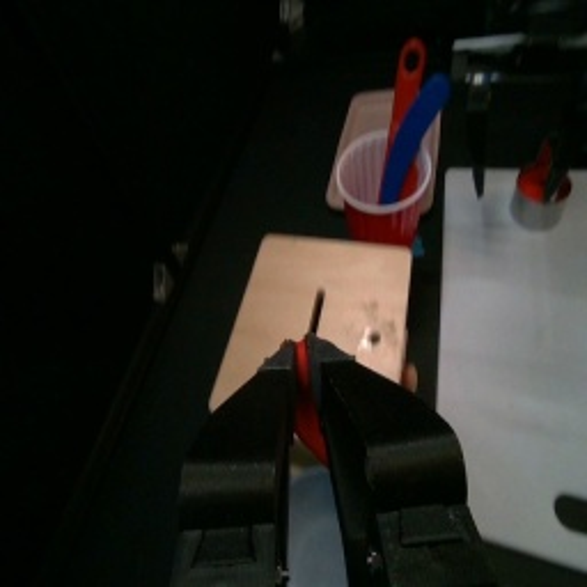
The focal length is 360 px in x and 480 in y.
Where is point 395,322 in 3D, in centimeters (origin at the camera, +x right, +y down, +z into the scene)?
(8.3, 1.5, 29.8)

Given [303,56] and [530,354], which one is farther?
[303,56]

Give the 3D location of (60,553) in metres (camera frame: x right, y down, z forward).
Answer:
(-0.246, 0.200, 0.370)

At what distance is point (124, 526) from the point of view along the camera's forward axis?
1.240 feet

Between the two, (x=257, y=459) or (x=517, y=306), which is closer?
(x=257, y=459)

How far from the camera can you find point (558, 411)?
32.7 centimetres

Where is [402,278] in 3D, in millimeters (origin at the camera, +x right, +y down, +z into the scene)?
(93, -13, 314)

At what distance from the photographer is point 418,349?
1.270 ft

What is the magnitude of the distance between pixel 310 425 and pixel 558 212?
16.42 inches

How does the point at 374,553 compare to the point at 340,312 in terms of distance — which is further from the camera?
the point at 340,312

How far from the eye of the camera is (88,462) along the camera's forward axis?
0.405 metres

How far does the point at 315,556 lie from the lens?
1.056 ft

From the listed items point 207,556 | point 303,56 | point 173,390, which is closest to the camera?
point 207,556

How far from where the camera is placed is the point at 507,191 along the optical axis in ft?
1.496

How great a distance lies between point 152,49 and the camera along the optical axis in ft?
1.465

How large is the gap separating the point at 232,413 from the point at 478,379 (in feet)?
1.102

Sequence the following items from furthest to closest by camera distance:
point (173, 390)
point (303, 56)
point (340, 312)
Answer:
point (303, 56) → point (173, 390) → point (340, 312)

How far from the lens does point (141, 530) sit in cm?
37.2

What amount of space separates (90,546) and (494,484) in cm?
40.4

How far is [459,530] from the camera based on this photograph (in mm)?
68

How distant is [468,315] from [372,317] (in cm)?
15.0

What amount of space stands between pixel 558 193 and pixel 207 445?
462 millimetres

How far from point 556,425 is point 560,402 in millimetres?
19
